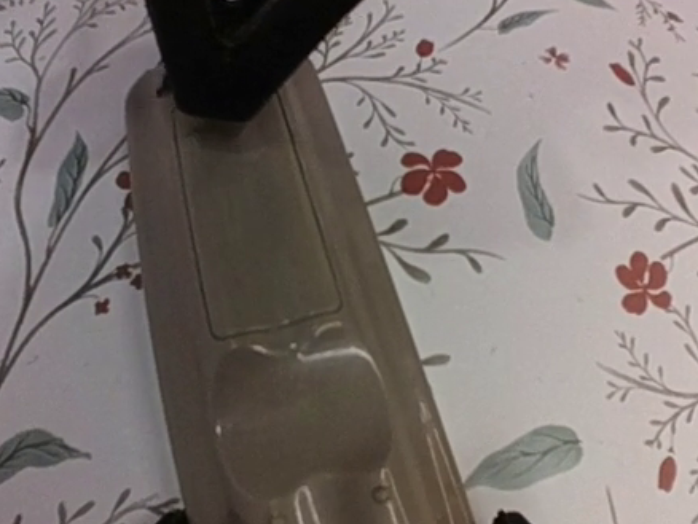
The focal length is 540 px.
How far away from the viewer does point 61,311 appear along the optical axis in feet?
0.37

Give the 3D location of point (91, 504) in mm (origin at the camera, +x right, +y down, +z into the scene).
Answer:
(-53, 50, 96)

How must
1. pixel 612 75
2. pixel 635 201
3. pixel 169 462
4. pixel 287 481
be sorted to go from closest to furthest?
pixel 287 481
pixel 169 462
pixel 635 201
pixel 612 75

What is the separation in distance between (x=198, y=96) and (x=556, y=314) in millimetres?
93

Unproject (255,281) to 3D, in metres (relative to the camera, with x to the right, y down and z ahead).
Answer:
(-0.016, 0.003, 0.095)

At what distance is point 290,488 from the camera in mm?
80

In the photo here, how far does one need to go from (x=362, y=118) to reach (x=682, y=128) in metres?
0.11

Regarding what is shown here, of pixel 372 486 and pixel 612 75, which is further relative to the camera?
pixel 612 75

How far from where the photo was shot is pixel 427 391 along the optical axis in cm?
9.9

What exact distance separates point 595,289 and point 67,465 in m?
0.13

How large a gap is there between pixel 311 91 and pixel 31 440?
10.0 centimetres

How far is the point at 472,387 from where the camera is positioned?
114 mm

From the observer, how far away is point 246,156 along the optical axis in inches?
4.18

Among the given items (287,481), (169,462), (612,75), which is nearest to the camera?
(287,481)

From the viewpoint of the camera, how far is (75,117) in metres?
0.14

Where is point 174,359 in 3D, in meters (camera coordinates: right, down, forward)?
(-0.031, 0.017, 0.093)

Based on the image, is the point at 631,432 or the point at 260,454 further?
the point at 631,432

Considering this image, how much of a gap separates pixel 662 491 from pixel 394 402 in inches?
2.93

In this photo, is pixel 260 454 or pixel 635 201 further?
pixel 635 201

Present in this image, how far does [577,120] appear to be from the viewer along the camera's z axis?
0.495ft

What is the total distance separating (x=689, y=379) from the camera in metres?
0.12

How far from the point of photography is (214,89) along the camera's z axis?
9.3cm

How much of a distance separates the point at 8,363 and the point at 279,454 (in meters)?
0.07
